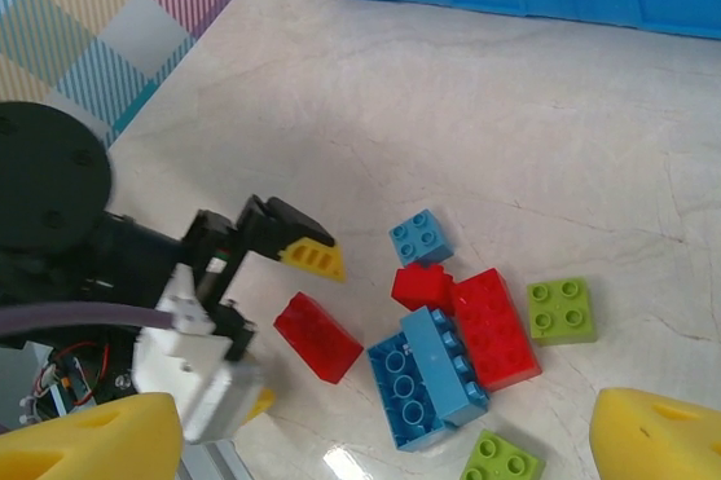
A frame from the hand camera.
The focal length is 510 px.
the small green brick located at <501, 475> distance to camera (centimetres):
25
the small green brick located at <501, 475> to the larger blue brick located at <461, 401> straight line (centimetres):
4
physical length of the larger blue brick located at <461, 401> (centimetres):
7
